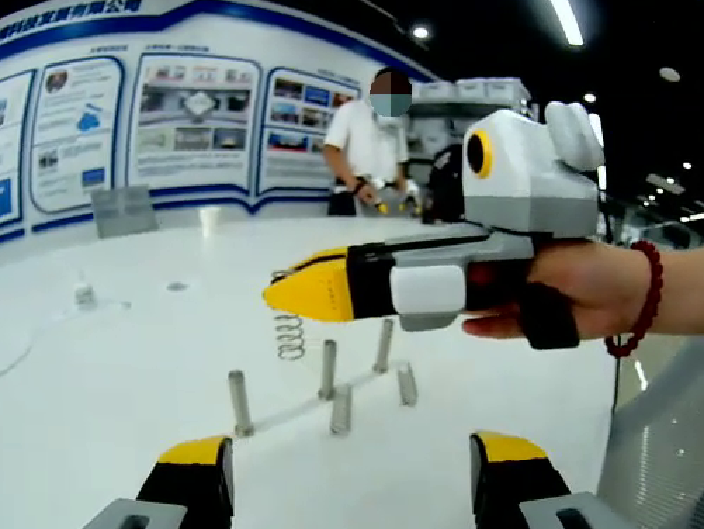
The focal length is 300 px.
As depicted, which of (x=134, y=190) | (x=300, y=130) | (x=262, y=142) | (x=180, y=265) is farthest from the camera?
(x=300, y=130)

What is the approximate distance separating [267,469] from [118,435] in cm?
13.2

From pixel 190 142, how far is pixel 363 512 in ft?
7.415

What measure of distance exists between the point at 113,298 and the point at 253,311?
0.853 feet

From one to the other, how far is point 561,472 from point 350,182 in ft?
4.890

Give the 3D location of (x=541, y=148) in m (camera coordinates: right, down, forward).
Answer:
(0.091, -0.058, 0.115)

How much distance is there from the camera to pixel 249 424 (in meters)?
0.195

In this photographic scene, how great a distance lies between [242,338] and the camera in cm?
33.1

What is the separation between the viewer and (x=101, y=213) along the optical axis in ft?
4.120

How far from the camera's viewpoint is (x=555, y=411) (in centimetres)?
23.8

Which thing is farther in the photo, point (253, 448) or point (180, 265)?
point (180, 265)

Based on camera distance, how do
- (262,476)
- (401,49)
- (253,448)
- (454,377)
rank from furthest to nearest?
(401,49), (454,377), (253,448), (262,476)

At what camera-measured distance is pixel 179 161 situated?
177.5 cm

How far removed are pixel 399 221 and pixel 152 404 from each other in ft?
4.732

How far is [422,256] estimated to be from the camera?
12.5 cm

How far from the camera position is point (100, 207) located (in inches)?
49.06

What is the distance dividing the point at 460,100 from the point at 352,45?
119.0 cm

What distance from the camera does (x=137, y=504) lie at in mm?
45

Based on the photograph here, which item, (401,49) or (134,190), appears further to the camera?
(401,49)

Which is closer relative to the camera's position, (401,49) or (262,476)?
(262,476)

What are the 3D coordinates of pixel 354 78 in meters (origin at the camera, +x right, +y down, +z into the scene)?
(0.035, -1.831, 2.511)

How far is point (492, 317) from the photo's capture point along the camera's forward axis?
166 millimetres

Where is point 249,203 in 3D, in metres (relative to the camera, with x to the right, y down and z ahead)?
(-0.814, -0.503, 2.262)
